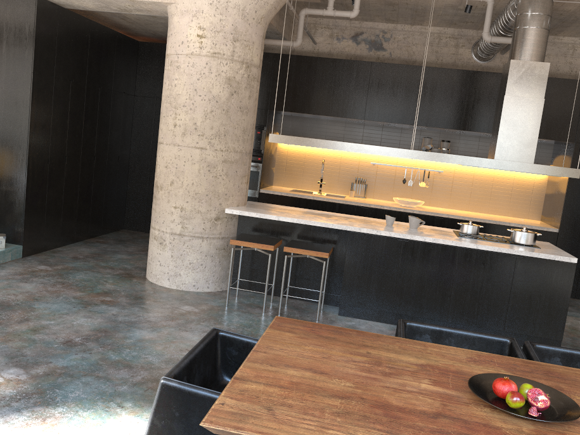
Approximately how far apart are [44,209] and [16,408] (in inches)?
162

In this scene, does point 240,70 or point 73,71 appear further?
point 73,71

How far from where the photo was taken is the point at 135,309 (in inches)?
208

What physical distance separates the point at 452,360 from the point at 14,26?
19.7 ft

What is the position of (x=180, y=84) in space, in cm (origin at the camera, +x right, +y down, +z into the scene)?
(-115, -141, 589)

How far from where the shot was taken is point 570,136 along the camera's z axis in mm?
7850

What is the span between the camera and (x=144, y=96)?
29.1ft

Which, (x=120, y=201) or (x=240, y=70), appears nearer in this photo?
(x=240, y=70)

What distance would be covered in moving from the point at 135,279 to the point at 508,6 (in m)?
5.13

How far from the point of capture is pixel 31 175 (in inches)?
259

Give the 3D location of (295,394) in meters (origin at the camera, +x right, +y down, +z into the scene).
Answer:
(0.02, 0.69, 2.21)

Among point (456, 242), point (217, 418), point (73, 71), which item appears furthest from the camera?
point (73, 71)

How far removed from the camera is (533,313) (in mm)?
5541

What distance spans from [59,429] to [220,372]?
1.03 meters

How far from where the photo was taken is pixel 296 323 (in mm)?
3079

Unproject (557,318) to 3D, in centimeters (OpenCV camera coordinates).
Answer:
(258, 98, 551)

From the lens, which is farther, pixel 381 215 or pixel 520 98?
pixel 381 215

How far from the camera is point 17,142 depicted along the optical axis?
6453mm

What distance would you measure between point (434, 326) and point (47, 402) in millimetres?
2387

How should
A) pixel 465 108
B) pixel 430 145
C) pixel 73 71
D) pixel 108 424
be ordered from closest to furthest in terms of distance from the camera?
pixel 108 424
pixel 73 71
pixel 465 108
pixel 430 145

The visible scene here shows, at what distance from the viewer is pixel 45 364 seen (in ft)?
12.8

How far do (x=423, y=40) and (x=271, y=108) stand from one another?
2.72 metres

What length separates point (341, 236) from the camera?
6.12m
